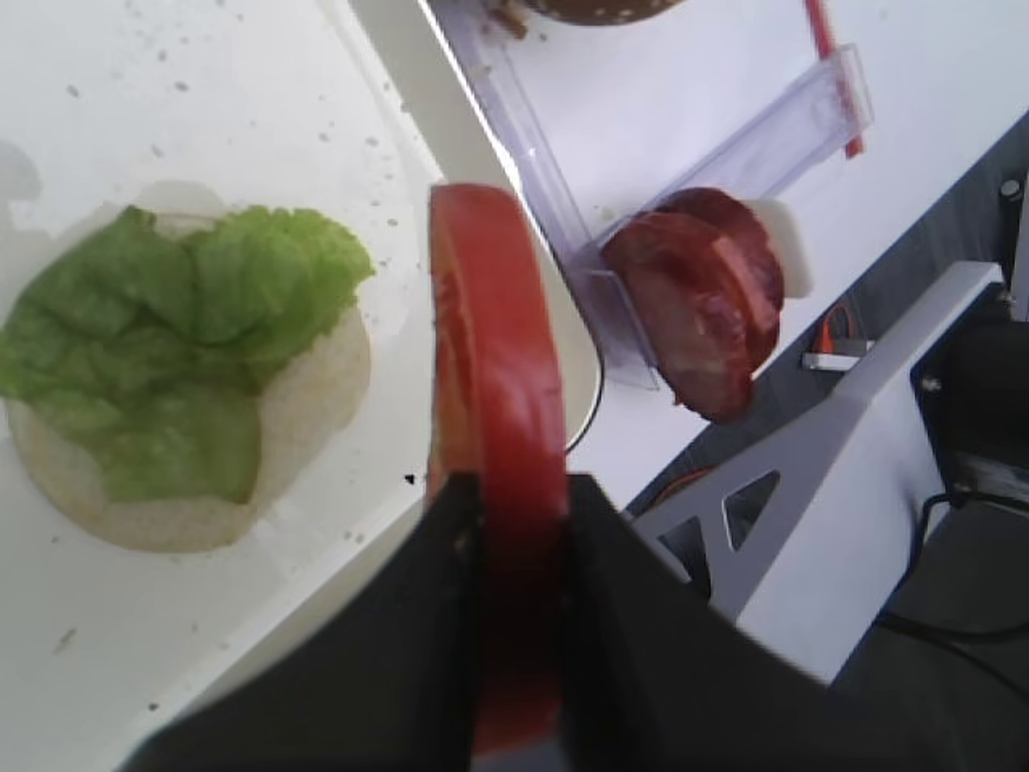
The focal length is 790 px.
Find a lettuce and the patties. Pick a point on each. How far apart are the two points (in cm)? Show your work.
Lettuce: at (169, 344), depth ~ 18.9 cm
Patties: at (692, 307), depth ~ 23.2 cm
Gap across the image ~ 13.5 cm
Depth gap = 23.2 - 18.9 = 4.3 cm
Straight-line distance = sqrt(gap across the image**2 + depth gap**2) = sqrt(13.5**2 + 4.3**2) = 14.2 cm
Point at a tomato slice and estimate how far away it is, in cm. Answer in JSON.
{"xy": [496, 500], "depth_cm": 10.0}
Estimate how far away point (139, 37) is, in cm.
19.9
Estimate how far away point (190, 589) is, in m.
0.227
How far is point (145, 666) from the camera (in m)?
0.224
